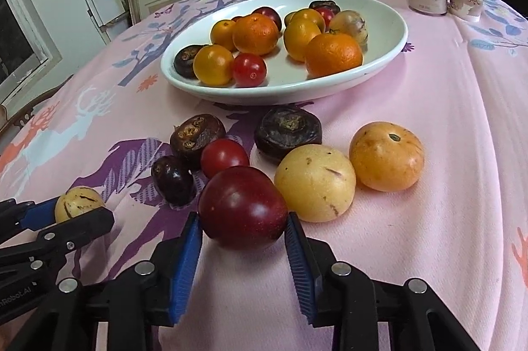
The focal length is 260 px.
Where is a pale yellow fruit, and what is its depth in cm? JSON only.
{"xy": [314, 178], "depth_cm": 11.8}
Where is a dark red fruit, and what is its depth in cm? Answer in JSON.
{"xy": [243, 211], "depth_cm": 10.5}
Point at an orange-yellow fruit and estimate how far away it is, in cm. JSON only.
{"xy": [386, 153], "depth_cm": 11.8}
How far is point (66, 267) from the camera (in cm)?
15.0
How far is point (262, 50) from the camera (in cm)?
24.1
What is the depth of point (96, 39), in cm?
118.2
